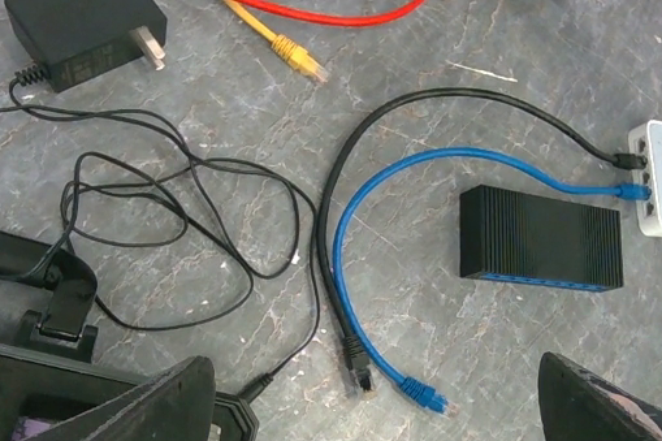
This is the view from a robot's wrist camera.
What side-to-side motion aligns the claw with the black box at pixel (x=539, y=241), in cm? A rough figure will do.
That's 12 centimetres right.

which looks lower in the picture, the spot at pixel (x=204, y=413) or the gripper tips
The spot at pixel (x=204, y=413) is lower in the picture.

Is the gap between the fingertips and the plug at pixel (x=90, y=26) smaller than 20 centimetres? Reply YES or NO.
NO

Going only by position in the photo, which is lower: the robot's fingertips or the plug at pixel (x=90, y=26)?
The robot's fingertips are lower in the photo.

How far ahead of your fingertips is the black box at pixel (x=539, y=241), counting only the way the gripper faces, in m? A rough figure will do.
0.22 metres along the approach axis.

